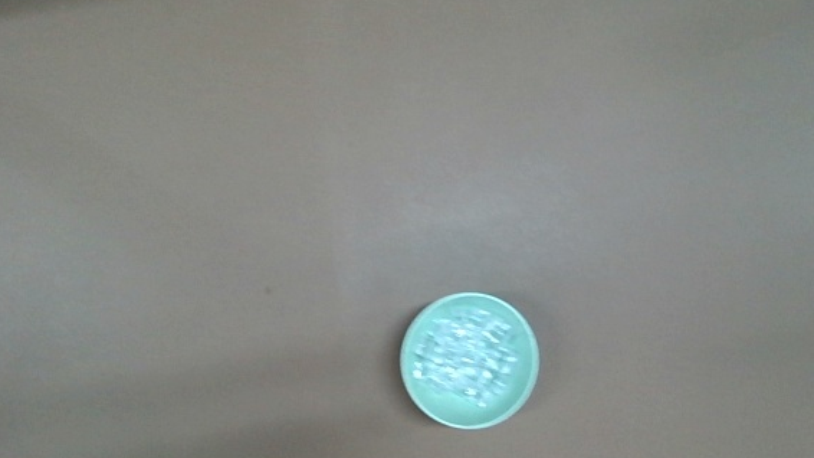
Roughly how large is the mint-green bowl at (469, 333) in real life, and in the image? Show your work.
True size ≈ 13.9 cm
Edge pixels: (400, 360), (538, 360)
Size in pixels = 538 - 400 = 138 px
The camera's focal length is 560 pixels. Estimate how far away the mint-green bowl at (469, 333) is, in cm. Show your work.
Depth = focal length * true size / size in pixels = 560 * 13.9 / 138 = 56.4 cm
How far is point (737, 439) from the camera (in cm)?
62.7
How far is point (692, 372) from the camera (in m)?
0.622
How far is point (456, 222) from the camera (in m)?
0.599
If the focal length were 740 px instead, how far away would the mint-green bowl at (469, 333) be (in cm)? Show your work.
Depth = focal length * true size / size in pixels = 740 * 13.9 / 138 = 74.5 cm
